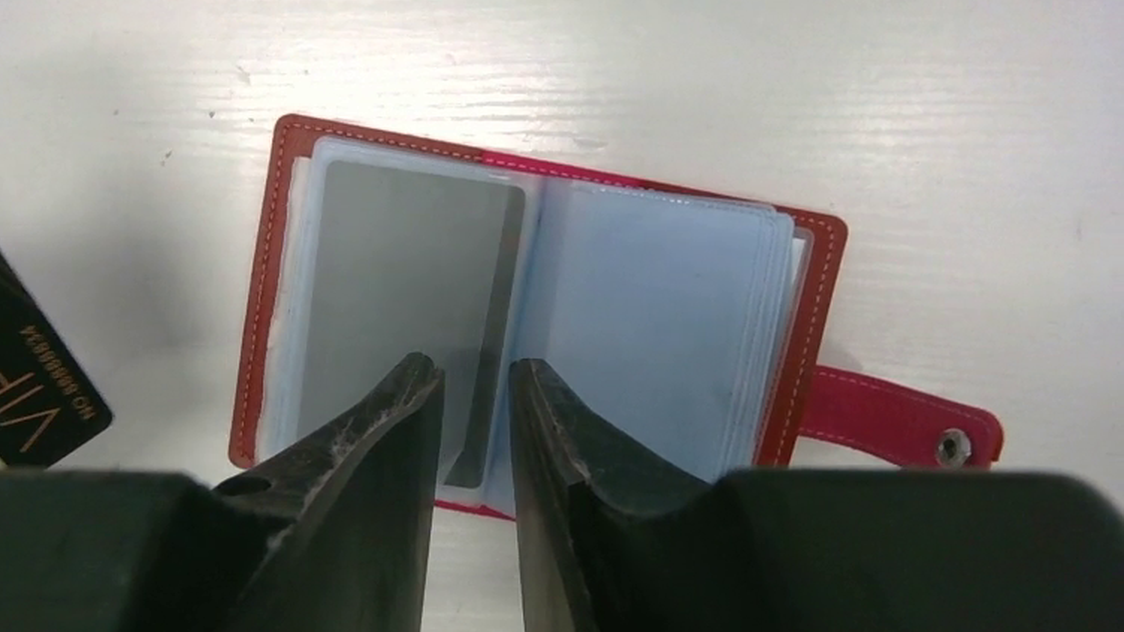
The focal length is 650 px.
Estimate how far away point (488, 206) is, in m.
0.173
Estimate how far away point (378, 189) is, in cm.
17.5
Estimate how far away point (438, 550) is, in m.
0.194
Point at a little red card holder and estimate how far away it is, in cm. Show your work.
Location: (483, 259)
Opposite edges: (252, 287), (1000, 428)
Apparent size = √((1000 - 252)² + (428 - 287)²) = 761 px
Physical size ≈ 19.1 cm
Depth = focal length × physical size / apparent size = 650 × 19.1 / 761 = 16.3 cm
